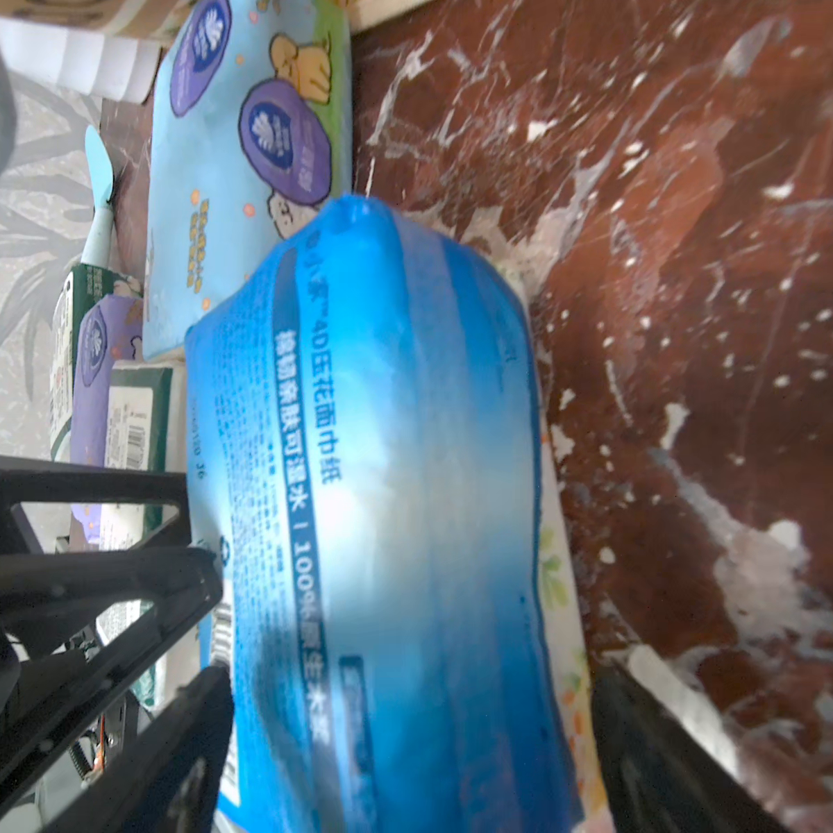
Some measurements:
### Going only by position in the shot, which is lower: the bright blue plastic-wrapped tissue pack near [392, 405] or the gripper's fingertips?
the gripper's fingertips

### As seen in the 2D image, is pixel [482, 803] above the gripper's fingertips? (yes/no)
no

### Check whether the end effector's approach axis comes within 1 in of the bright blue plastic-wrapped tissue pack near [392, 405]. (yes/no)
no

